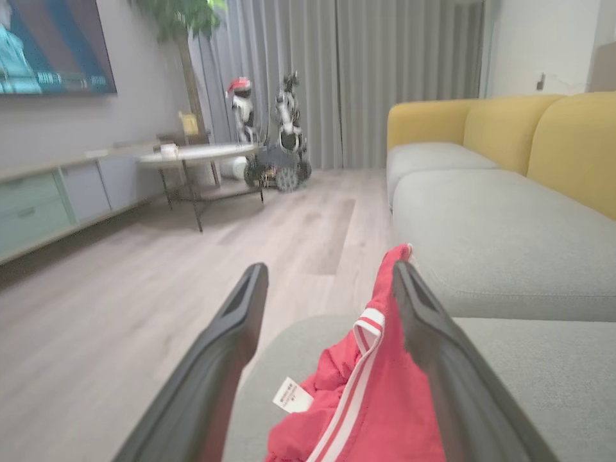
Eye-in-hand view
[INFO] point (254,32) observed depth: 3.450 m.
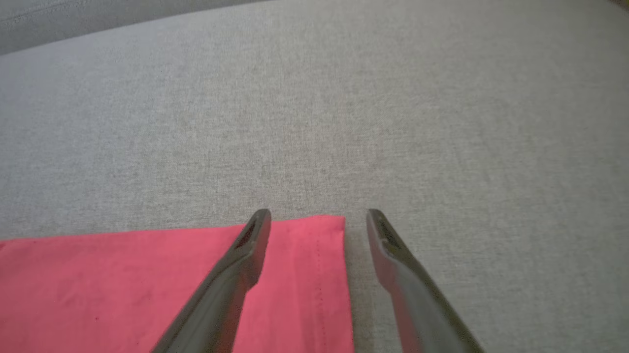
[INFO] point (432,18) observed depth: 0.200 m.
